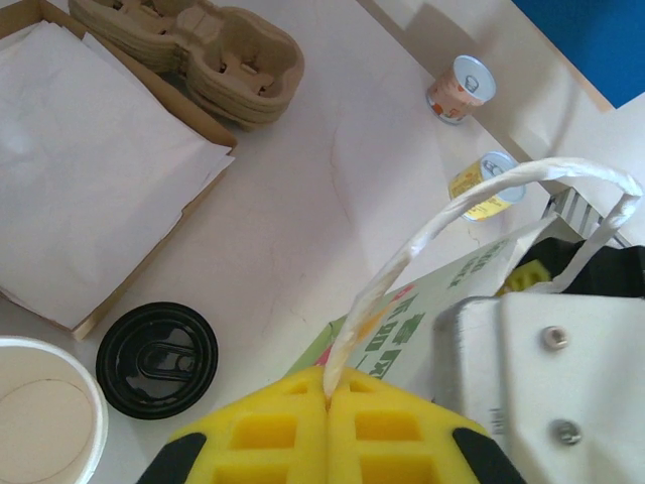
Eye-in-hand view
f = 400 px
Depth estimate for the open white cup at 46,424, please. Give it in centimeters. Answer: The open white cup at 46,424 is at a depth of 26.1 cm.
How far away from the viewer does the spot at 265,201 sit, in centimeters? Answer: In camera coordinates, the spot at 265,201 has a depth of 42.4 cm.
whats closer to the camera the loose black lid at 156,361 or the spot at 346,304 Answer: Of the loose black lid at 156,361 and the spot at 346,304, the one in front from the camera's view is the loose black lid at 156,361.
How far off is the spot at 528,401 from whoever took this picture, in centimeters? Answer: Measured from the camera, the spot at 528,401 is 8.6 cm away.
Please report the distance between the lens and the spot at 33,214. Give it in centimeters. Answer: The range from the camera to the spot at 33,214 is 30.4 cm.
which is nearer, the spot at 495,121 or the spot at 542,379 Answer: Looking at the spot at 495,121 and the spot at 542,379, the camera sits closer to the spot at 542,379.
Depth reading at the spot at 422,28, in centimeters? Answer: The spot at 422,28 lies at roughly 63.7 cm from the camera.
